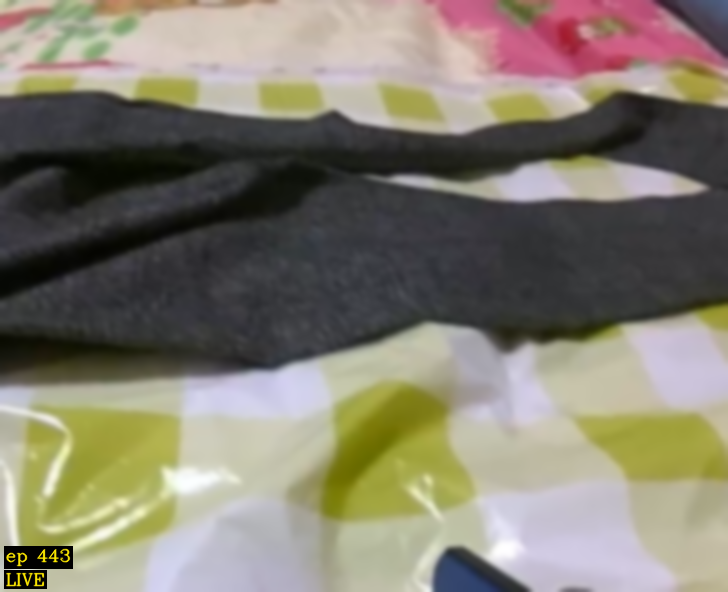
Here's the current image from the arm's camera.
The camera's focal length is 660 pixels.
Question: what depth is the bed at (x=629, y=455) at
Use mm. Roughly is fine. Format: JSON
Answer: {"result_mm": 234}

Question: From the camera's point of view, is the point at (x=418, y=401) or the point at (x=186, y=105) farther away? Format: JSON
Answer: {"result": "point at (x=186, y=105)"}

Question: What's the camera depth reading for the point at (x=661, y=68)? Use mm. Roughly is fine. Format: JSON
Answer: {"result_mm": 640}

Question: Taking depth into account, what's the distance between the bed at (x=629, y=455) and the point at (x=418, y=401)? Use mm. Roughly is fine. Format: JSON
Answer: {"result_mm": 84}

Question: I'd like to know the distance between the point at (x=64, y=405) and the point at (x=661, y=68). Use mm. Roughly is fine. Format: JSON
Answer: {"result_mm": 667}

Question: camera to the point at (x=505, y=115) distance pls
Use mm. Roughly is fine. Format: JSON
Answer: {"result_mm": 610}

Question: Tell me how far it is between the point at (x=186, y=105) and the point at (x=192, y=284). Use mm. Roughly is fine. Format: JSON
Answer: {"result_mm": 297}

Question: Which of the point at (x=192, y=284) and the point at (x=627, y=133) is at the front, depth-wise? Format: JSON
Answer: {"result": "point at (x=192, y=284)"}

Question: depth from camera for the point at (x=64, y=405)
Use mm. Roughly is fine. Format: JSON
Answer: {"result_mm": 216}

